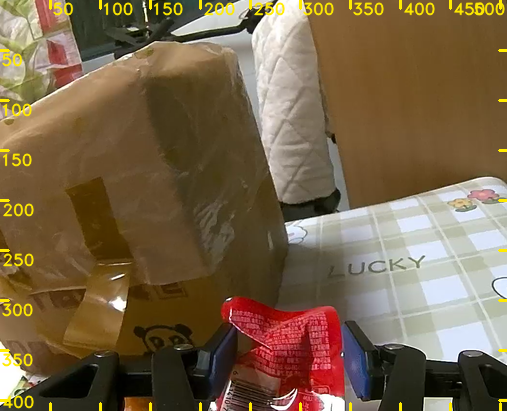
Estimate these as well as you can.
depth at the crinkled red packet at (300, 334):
0.127 m
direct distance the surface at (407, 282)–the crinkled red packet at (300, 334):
0.194 m
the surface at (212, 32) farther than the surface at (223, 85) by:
1.049 m
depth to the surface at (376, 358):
0.092 m
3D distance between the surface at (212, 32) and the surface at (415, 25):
1.048 m
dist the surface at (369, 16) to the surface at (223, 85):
0.339 m
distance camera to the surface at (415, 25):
0.433 m
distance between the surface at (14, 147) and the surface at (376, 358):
0.220 m
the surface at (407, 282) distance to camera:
0.284 m
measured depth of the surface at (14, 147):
0.186 m
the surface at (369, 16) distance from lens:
0.467 m
